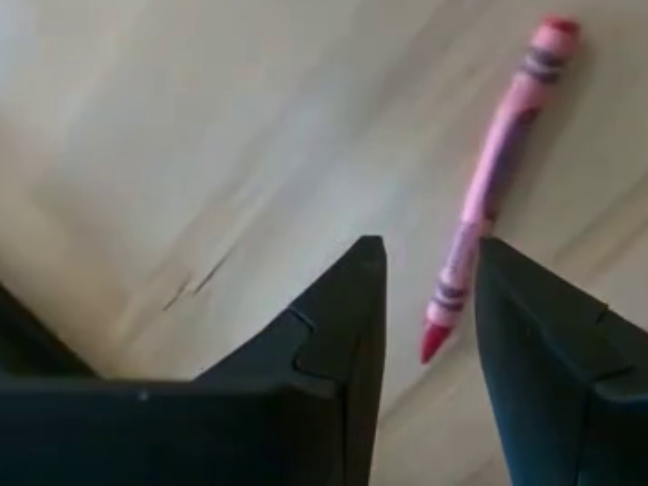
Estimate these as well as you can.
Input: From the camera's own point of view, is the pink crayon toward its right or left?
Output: right
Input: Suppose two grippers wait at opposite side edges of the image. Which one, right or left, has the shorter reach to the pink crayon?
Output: right
